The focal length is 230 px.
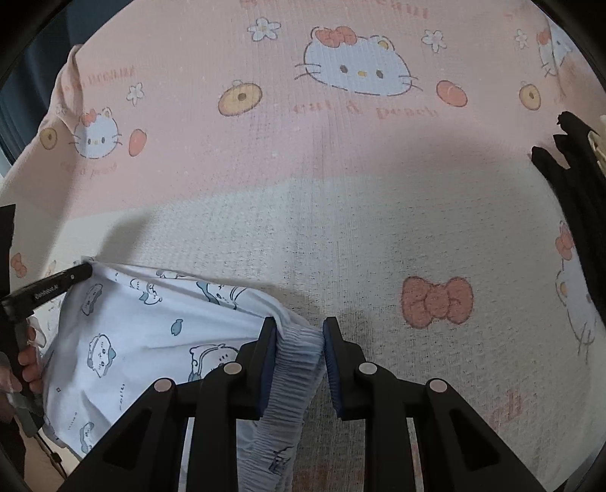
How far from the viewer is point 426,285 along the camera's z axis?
168 millimetres

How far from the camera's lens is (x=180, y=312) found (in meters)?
0.16

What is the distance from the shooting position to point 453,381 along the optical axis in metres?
0.13

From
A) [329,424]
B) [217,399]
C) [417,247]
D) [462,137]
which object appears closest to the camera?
[217,399]

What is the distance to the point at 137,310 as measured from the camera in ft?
0.56

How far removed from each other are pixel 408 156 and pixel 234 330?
0.891 ft

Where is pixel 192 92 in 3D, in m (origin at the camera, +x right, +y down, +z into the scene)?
(-0.210, -0.317, 0.321)

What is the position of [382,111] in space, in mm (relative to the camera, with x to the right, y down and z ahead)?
(127, -237, 303)

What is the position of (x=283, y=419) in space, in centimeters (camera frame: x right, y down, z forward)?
(-1.1, 8.9, 10.7)

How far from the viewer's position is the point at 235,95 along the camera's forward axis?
31.2cm

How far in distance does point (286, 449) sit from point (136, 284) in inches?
7.47

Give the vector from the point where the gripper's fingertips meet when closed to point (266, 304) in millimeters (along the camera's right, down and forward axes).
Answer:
(-25, -8, 17)

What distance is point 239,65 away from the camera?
29.4cm

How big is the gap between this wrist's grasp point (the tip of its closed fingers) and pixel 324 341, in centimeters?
1.6

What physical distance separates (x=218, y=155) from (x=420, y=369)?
1.143ft

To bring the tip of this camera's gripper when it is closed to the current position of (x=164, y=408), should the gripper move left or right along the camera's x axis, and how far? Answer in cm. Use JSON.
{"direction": "left", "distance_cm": 4.8}

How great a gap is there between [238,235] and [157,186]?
205mm

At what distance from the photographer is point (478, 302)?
0.15 meters

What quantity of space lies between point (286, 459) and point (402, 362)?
0.333 feet

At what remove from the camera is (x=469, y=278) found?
164 millimetres

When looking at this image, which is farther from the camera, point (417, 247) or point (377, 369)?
point (417, 247)

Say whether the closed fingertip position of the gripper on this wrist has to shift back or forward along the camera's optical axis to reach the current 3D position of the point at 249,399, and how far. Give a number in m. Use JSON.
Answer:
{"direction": "back", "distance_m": 0.059}

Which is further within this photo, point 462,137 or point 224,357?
point 462,137

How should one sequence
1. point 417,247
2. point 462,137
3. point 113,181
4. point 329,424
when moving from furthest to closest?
point 113,181 > point 462,137 > point 417,247 > point 329,424

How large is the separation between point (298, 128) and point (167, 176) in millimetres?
213

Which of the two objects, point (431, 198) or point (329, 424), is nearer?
point (329, 424)

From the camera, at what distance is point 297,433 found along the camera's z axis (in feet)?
0.34
